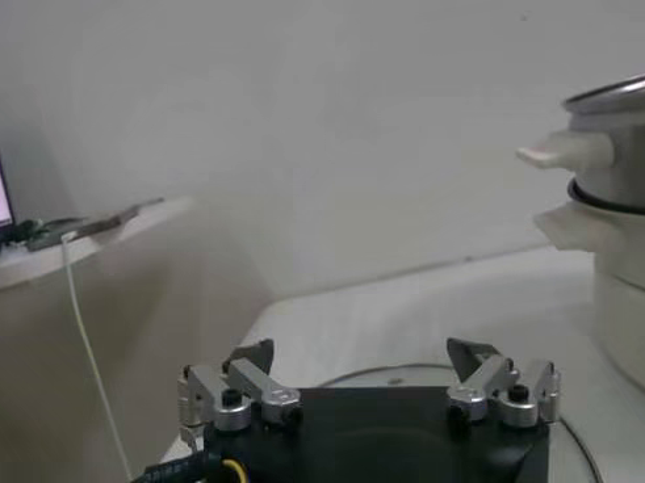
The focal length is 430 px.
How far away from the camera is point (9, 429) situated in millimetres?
918

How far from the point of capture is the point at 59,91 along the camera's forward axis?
0.70 metres

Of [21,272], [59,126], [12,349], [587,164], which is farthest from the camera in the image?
[12,349]

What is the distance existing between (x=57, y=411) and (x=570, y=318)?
95.1 cm

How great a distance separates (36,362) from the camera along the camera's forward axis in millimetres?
858

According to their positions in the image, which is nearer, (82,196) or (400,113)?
(400,113)

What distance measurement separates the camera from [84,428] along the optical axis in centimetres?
88.5

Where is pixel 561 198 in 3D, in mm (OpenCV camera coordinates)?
(354, -63, 623)

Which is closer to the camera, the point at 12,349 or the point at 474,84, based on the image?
the point at 474,84

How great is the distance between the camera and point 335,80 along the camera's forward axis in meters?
0.63

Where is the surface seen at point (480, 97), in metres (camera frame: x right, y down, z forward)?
(0.225, -0.204, 0.605)

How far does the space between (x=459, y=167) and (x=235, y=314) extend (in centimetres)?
44.3

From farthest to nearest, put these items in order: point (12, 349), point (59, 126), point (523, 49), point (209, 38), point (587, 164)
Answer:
point (12, 349), point (59, 126), point (209, 38), point (523, 49), point (587, 164)

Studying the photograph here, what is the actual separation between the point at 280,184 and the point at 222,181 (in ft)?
0.31

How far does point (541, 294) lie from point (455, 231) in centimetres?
18.9

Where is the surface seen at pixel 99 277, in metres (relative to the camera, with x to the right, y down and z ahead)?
(-0.397, 0.065, 0.781)

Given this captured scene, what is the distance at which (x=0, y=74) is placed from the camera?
27.96 inches

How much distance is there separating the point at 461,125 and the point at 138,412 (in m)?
0.79

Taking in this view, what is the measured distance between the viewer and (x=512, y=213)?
64.0cm

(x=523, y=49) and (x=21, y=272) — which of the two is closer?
(x=21, y=272)

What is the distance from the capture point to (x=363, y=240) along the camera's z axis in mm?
688

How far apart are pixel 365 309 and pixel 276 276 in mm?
195

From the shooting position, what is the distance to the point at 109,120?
2.299ft
